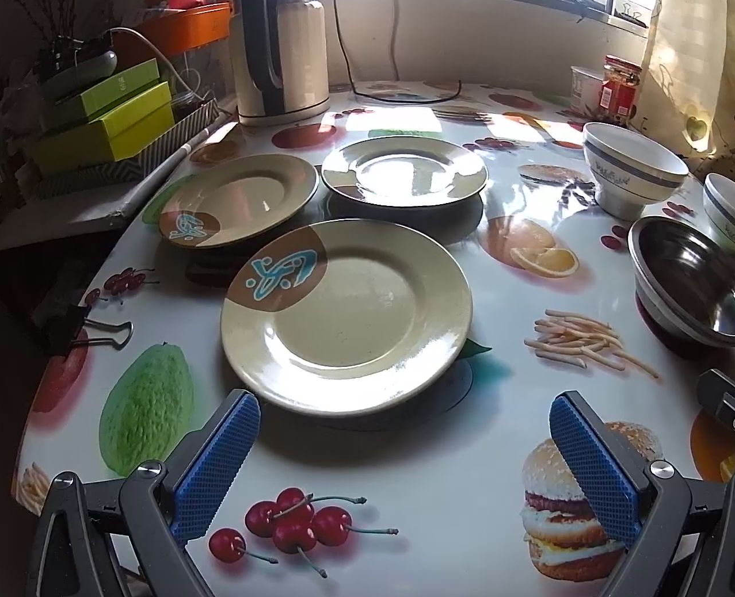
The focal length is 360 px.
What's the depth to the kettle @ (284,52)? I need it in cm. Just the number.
37.1

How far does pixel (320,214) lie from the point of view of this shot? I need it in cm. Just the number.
28.2

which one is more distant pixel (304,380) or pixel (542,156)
pixel (542,156)

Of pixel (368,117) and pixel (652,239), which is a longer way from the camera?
pixel (368,117)

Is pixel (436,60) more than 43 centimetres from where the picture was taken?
yes

